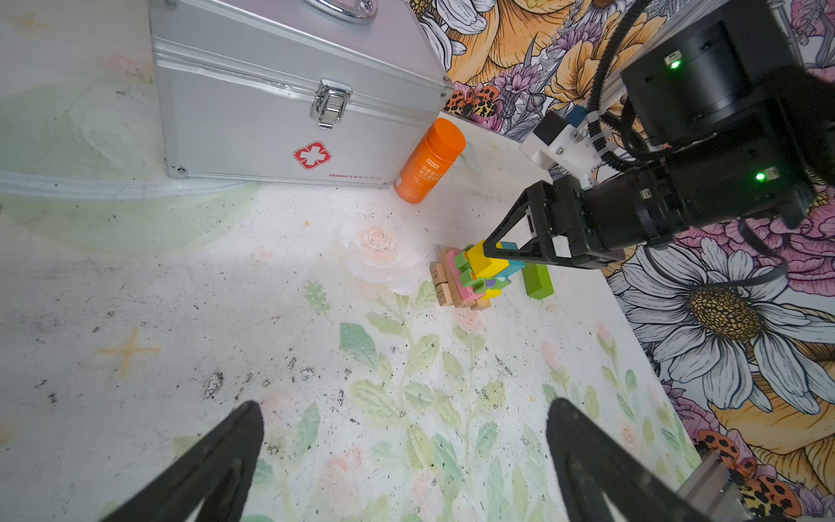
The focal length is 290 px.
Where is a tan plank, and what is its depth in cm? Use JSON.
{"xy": [437, 273], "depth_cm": 38.3}
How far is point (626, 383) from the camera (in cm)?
51.0
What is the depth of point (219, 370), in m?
0.230
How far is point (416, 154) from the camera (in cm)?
38.9
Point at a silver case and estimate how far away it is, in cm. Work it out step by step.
Pixel: (271, 113)
Edges: (158, 94), (452, 94)
Span in the image = 452 - 158 = 294 px
Physical span ≈ 25.6 cm
Depth = focal length * physical span / span in the image = 290 * 25.6 / 294 = 25.3 cm
